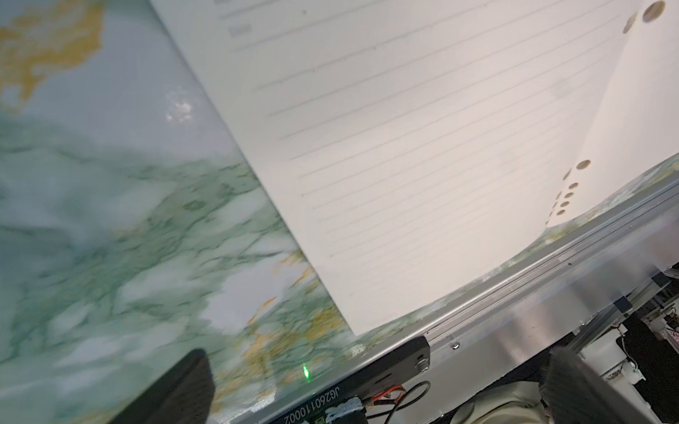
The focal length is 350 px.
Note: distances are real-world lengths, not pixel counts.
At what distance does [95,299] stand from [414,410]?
0.52 meters

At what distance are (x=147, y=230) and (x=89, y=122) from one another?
0.118 ft

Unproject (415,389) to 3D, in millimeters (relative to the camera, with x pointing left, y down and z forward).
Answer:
(-88, 185, 410)

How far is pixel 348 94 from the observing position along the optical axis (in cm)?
9.5

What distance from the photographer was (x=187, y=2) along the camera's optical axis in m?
0.07

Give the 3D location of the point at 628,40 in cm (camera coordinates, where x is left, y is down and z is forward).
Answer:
(-11.5, -6.4, 12.3)

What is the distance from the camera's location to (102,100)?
77mm

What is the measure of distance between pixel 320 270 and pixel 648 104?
19.0 centimetres

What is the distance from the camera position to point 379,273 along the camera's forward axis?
0.595 feet

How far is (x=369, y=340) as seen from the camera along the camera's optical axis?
0.835 ft

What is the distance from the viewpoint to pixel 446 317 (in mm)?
289

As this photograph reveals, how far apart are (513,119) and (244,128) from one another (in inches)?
4.06

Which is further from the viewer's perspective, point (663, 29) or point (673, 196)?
point (673, 196)

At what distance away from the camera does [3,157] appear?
0.08 meters

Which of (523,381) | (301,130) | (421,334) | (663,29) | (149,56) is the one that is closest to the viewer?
(149,56)

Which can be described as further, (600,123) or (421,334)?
(421,334)

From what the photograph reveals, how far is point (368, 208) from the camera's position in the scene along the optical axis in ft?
0.45

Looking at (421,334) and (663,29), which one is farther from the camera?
(421,334)

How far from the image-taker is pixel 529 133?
14.3 cm

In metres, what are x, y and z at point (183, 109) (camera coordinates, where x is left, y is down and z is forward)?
(0.037, -0.023, 0.085)

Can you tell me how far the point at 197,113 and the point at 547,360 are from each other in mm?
1163

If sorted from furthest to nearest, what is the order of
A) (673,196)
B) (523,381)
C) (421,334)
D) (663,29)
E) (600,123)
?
(523,381), (673,196), (421,334), (600,123), (663,29)

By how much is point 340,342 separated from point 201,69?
0.19 metres
